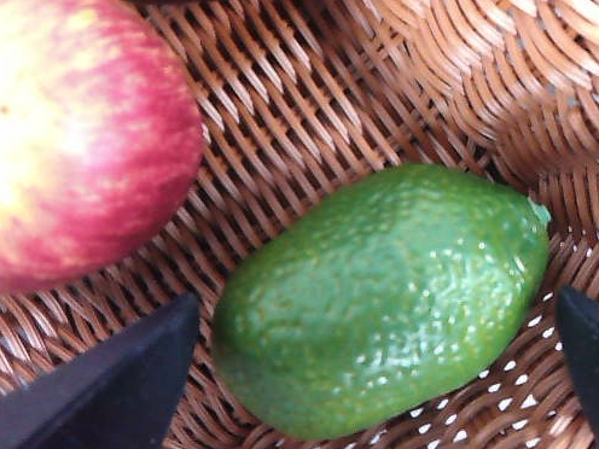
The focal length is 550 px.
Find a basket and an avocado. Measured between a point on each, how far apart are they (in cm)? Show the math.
Basket: pixel (467, 41), depth ≈ 13.8 cm
Avocado: pixel (383, 295), depth ≈ 11.5 cm
Difference in the image plane ≈ 6.3 cm
Depth difference = 13.8 - 11.5 = 2.3 cm
Straight-line distance = sqrt(difference in the image plane^2 + depth difference^2) = sqrt(6.3^2 + 2.3^2) = 6.7 cm
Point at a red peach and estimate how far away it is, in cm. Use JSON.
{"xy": [82, 124], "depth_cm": 10.9}
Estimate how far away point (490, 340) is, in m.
0.120
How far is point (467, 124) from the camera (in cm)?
16.0
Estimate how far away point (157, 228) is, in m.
0.130
